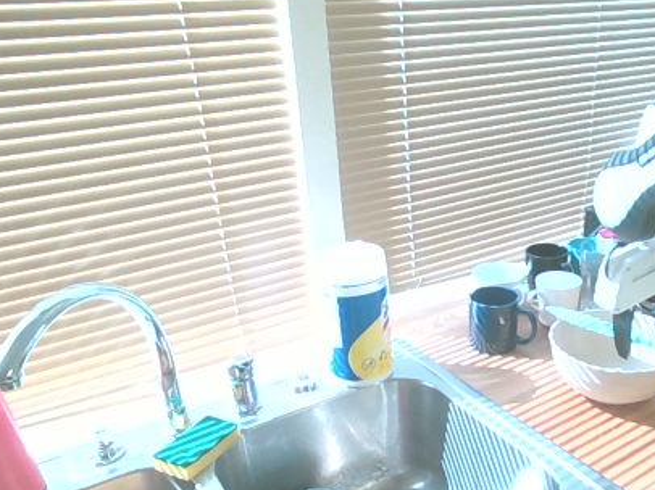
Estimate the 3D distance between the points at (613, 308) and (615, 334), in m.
0.086
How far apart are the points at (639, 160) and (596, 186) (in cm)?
7.4
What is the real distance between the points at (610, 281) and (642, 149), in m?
0.213
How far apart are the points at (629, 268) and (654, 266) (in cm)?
5.6
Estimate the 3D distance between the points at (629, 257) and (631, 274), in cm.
2.4
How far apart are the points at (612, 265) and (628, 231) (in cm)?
12.5
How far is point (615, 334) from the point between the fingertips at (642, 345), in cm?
6.7
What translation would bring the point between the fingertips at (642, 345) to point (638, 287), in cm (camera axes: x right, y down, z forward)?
-4.6, -8.3, -9.8
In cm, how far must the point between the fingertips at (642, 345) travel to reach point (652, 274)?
13.7
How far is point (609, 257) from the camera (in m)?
0.773
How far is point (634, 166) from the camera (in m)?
0.631
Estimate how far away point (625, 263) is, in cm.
77.3
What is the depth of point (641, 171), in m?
0.621
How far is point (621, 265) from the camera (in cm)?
77.4
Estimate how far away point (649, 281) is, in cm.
81.6
